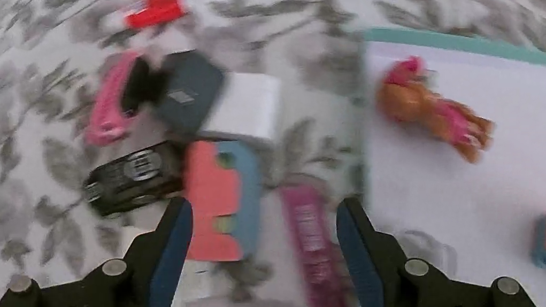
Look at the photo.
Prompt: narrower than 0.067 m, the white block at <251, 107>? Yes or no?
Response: yes

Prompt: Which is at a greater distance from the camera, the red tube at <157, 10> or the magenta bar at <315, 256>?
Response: the red tube

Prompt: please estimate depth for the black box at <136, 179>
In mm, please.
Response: about 176 mm

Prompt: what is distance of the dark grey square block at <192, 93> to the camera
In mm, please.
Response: about 180 mm

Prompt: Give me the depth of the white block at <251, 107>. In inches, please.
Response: about 7.5 in

